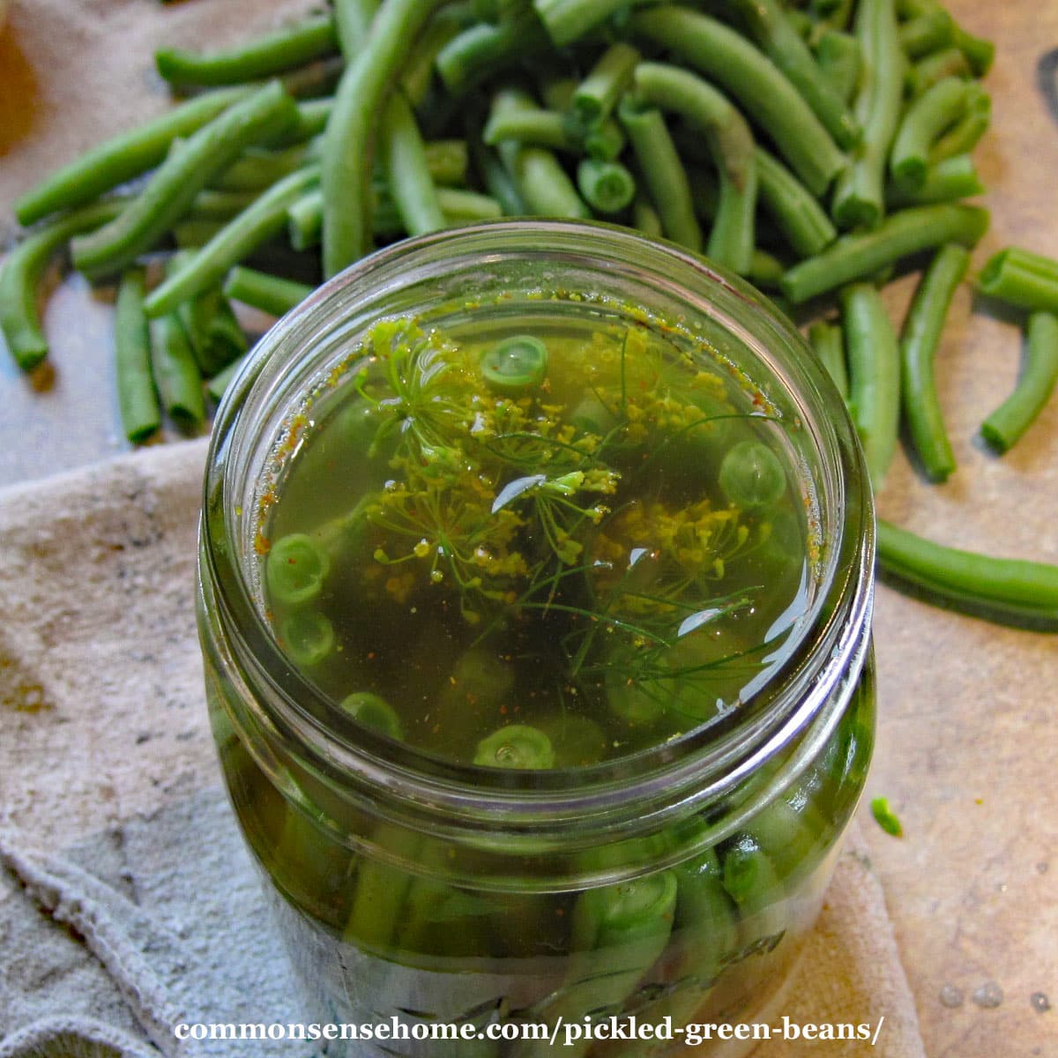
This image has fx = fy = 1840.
Query: Kindly provide the distance between the green bean located at (x=924, y=360) and the yellow dill blossom located at (x=665, y=554).
Result: 14.8 cm
Query: Looking at the picture, what's the actual width of the jar rim located at (x=620, y=774)?
Result: 8.0 cm
Query: In this image, which is closer: the green bean located at (x=924, y=360) or the jar rim located at (x=620, y=774)?
Result: the jar rim
